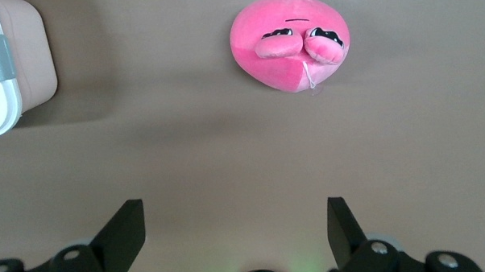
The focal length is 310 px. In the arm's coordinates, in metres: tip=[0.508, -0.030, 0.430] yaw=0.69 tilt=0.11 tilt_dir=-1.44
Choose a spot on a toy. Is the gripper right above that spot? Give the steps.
Toy: at (289, 40)
Where the gripper would land: (260, 82)
Offset right in the image ≈ 0.041 m
Offset up in the image ≈ 0.072 m
Image right, in the arm's axes = (cos(yaw), sin(yaw)) = (cos(0.69), sin(0.69)) = (0.771, 0.637)
Image up, in the arm's axes = (-sin(yaw), cos(yaw)) = (-0.637, 0.771)
Move = offset right × image right + offset up × image up = 0.041 × (0.771, 0.637) + 0.072 × (-0.637, 0.771) = (-0.014, 0.082) m
New position = tip + move = (0.508, -0.030) + (-0.014, 0.082) = (0.494, 0.052) m
Length of the move = √((-0.014)² + 0.082²) = 0.083 m
Lined up (within 0.02 m)? 0.083 ≥ 0.02, so no
